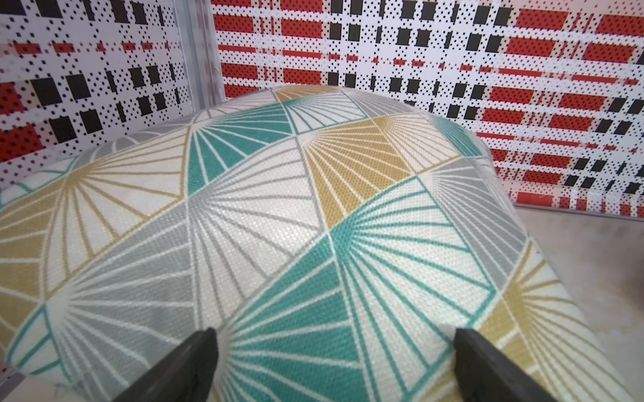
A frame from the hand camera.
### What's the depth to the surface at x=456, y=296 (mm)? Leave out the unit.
107

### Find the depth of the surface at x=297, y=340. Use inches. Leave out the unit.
4.3

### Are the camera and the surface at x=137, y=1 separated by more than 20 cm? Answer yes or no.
yes

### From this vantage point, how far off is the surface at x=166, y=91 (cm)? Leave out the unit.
39.6

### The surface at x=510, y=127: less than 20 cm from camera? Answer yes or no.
no

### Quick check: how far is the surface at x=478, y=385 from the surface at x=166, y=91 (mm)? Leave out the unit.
474

